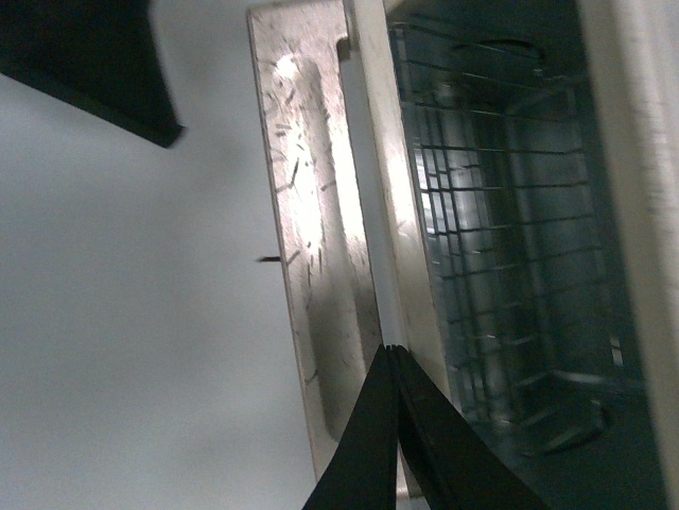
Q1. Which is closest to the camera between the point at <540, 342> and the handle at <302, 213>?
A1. The handle at <302, 213>.

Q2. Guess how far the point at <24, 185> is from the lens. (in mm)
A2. 214 millimetres.

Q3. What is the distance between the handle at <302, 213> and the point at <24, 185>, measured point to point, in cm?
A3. 18.4 centimetres.

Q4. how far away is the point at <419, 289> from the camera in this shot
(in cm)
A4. 9.5 centimetres.

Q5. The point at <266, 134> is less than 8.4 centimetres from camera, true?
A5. No.

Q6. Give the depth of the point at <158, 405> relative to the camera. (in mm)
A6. 232 millimetres.

